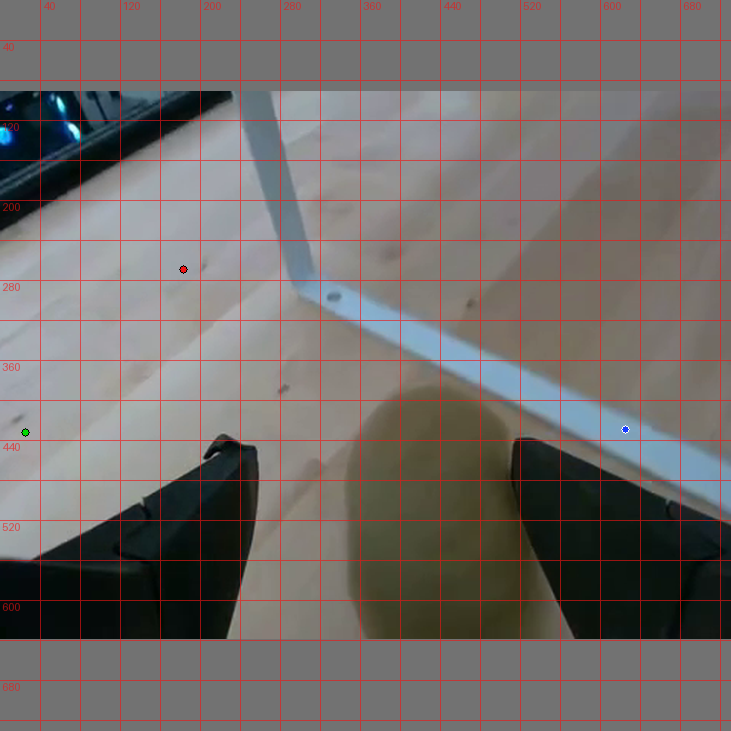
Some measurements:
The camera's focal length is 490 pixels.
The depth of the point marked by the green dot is 196 millimeters.
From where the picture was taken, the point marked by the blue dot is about 168 millimeters away.
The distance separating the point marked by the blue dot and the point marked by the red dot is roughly 216 millimeters.
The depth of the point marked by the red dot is 257 millimeters.
